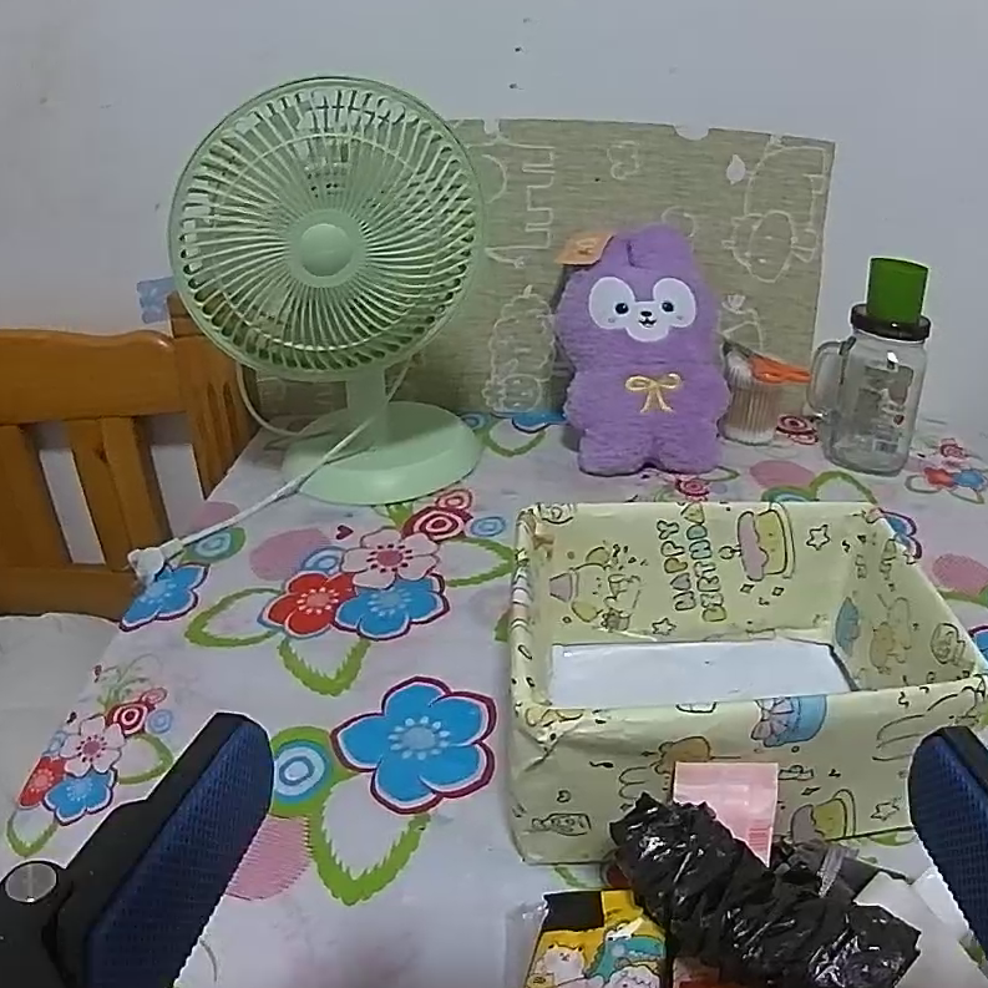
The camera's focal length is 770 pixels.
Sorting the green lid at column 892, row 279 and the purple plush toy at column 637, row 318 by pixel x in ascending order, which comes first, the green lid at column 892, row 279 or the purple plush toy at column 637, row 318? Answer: The purple plush toy.
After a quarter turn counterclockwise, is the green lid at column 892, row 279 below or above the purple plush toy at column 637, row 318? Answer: Above.
